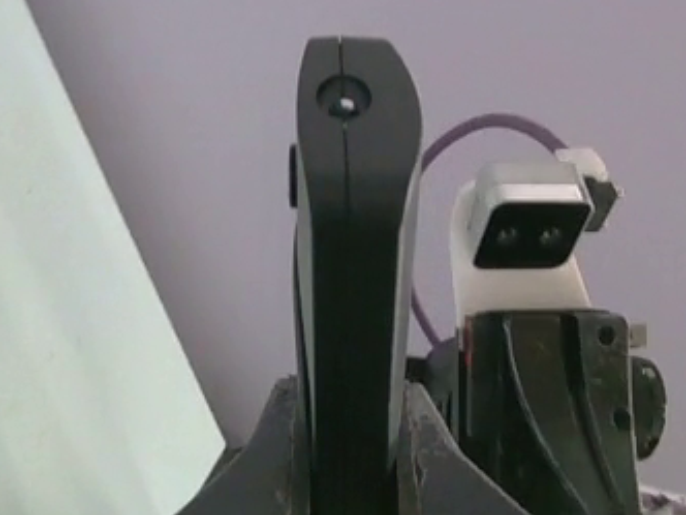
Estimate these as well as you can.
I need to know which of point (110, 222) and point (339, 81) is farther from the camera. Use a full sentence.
Between point (110, 222) and point (339, 81), the one lying at greater depth is point (110, 222).
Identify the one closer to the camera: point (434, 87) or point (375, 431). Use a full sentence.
Out of point (434, 87) and point (375, 431), closest to the camera is point (375, 431).
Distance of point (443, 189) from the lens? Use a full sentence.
Seen from the camera, point (443, 189) lies at a depth of 77.4cm.
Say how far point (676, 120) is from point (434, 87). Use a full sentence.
Point (434, 87) lies at a distance from point (676, 120) of about 22.5cm.
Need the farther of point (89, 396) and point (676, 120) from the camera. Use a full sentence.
Comparing point (89, 396) with point (676, 120), the object at greater depth is point (676, 120).
